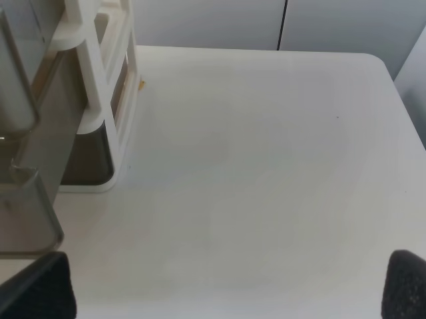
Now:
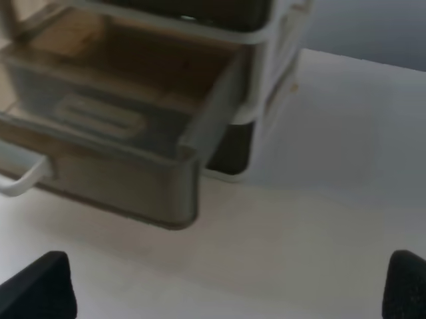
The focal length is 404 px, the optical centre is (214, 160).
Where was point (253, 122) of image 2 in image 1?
[103, 127]
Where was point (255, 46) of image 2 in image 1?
[76, 49]
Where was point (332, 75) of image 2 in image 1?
[173, 65]
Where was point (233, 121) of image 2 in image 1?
[81, 131]
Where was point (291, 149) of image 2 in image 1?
[152, 143]
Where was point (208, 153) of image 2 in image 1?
[58, 169]
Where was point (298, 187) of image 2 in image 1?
[168, 176]
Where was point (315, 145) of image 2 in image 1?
[175, 134]
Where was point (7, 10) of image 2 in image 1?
out of view
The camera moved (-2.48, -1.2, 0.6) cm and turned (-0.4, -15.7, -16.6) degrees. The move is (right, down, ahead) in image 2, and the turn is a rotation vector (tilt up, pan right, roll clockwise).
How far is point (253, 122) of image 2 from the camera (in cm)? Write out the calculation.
Match in image 1: (103, 127)
Lens distortion: small
Without the rotation = (103, 127) rotated by (0.4, 15.7, 16.6) degrees = (229, 112)
Shift in x = 229 − 253 = -24 px
Pixels from centre = 229 − 214 = 15 px
Depth = (focal length × move right − pixels from centre × move ahead) / shift = (404 × (-2.48) − 15 × 0.6) / (-24) = (-1001.92 − 9) / (-24) = -1010.92 / (-24) = 42.1 cm
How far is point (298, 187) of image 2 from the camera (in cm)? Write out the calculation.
Match in image 1: (168, 176)
Lens distortion: small
Without the rotation = (168, 176) rotated by (0.4, 15.7, 16.6) degrees = (276, 175)
Shift in x = 276 − 298 = -22 px
Pixels from centre = 276 − 214 = 62 px
Depth = (focal length × move right − pixels from centre × move ahead) / shift = (404 × (-2.48) − 62 × 0.6) / (-22) = (-1001.92 − 37.2) / (-22) = -1039.12 / (-22) = 47.2 cm
